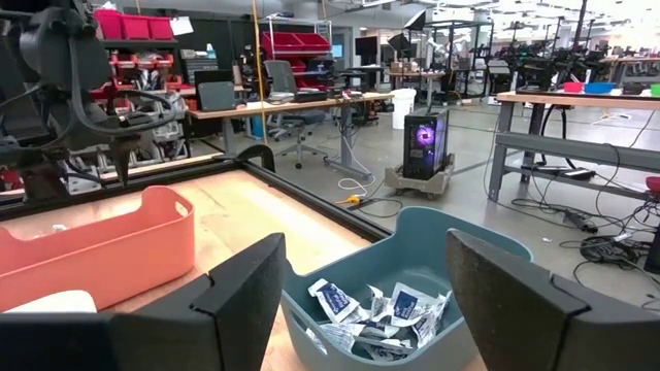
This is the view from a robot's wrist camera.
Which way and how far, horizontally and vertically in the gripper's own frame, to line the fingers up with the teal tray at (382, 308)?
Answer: 3.8 centimetres to the right and 15.6 centimetres down
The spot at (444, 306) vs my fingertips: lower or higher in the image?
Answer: lower
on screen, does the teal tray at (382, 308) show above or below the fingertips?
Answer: below
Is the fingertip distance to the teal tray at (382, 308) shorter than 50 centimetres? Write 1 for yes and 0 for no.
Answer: 1
